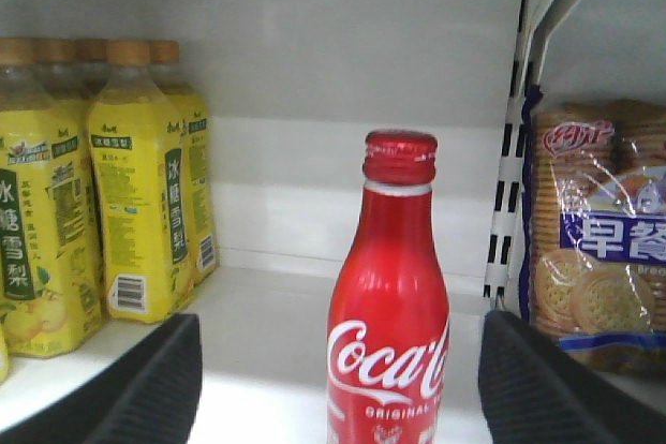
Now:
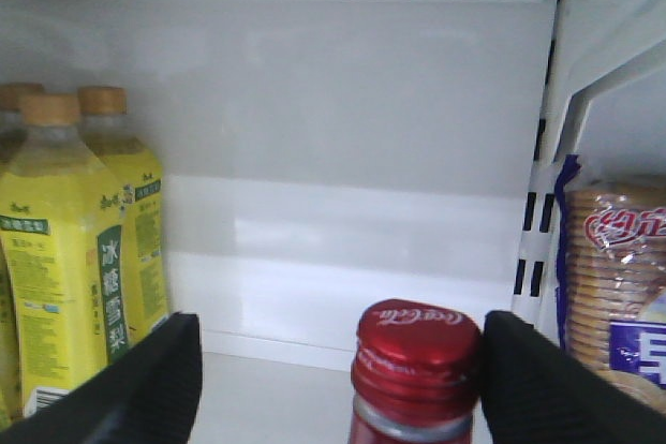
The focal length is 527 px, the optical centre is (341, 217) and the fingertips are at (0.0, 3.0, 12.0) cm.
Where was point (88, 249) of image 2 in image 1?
[159, 163]
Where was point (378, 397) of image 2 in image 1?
[377, 172]
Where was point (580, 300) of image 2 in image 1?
[540, 199]
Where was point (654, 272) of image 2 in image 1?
[595, 172]
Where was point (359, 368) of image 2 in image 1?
[367, 160]
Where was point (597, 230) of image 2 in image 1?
[552, 141]
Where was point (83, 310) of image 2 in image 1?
[155, 212]
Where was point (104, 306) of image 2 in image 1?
[170, 211]
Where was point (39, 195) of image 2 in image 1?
[123, 118]
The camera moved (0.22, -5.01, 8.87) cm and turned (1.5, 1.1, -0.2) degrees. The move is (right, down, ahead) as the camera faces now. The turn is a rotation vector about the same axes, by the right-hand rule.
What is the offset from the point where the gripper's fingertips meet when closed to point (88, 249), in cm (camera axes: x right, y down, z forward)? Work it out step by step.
In image 1: (159, 163)
Lens distortion: small
With the camera's turn undone = (159, 163) rotated by (-1.5, -1.1, 0.2) degrees = (148, 176)
Disparity in y = 176 − 249 = -73 px
Pixels from centre = 176 − 217 = -41 px
Depth = (focal length × move down − pixels from centre × move ahead) / disparity = (527 × (-5.01) − (-41) × 8.87) / (-73) = (-2640.27 − (-363.67)) / (-73) = -2276.6 / (-73) = 31.2 cm
Right of the camera ≈ -14.8 cm
Down from the camera ≈ 1.9 cm
Offset = (right, down, depth) − fingertips = (-14.8, 1.9, 31.2) − (0.0, 3.0, 12.0) = (-14.8, -1.1, 19.2) cm
Between the fingers? no
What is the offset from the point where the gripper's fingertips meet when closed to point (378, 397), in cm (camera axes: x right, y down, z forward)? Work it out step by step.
In image 1: (377, 172)
Lens distortion: small
With the camera's turn undone = (377, 172) rotated by (-1.5, -1.1, 0.2) degrees = (367, 186)
Disparity in y = 186 − 397 = -211 px
Pixels from centre = 186 − 217 = -31 px
Depth = (focal length × move down − pixels from centre × move ahead) / disparity = (527 × (-5.01) − (-31) × 8.87) / (-211) = (-2640.27 − (-274.97)) / (-211) = -2365.3 / (-211) = 11.2 cm
Right of the camera = (x − centre x) × depth / focal length = (378 − 341) × 11.2 / 527 = 0.8 cm
Down from the camera = (y − centre y) × depth / focal length = (397 − 217) × 11.2 / 527 = 3.8 cm
Offset = (right, down, depth) − fingertips = (0.8, 3.8, 11.2) − (0.0, 3.0, 12.0) = (0.8, 0.8, -0.8) cm
Between the fingers? yes
